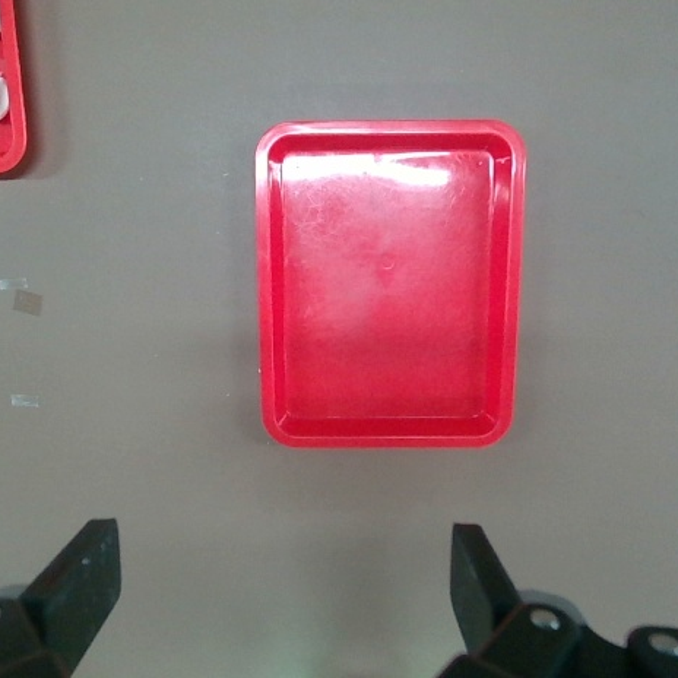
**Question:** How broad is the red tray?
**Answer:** Approximately 26.4cm.

